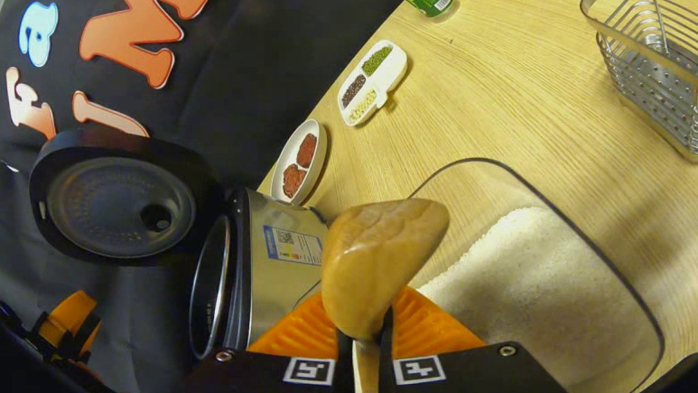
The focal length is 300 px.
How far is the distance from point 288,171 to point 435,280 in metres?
0.457

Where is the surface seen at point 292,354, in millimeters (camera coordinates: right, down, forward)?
(-20, 65, 88)

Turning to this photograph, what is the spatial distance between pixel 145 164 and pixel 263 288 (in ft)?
0.581

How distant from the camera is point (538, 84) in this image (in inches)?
7.99

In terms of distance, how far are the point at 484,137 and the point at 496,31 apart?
16.0 cm

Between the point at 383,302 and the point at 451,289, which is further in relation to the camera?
the point at 451,289

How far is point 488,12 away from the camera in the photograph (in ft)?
0.882

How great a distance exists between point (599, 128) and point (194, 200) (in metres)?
0.400

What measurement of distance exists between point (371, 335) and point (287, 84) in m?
0.662

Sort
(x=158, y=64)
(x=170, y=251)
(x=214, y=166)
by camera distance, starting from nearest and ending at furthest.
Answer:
(x=170, y=251), (x=158, y=64), (x=214, y=166)

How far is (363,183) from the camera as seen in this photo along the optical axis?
1.320 feet

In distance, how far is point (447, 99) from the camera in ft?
1.004

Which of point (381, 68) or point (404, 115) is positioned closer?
point (404, 115)

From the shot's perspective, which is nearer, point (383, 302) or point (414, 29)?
point (383, 302)

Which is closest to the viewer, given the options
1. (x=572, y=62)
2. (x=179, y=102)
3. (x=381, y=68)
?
(x=572, y=62)

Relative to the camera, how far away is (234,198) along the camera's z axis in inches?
11.59

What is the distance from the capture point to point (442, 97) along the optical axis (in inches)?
12.35

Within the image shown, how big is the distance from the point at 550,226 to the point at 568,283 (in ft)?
0.162

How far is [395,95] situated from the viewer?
0.400 m

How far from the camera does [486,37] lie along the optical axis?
26.9 cm

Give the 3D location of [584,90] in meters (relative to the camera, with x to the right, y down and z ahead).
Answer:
(0.192, -0.087, 0.161)

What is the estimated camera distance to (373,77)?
443 mm

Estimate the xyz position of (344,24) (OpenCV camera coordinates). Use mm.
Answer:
(-14, -419, 528)
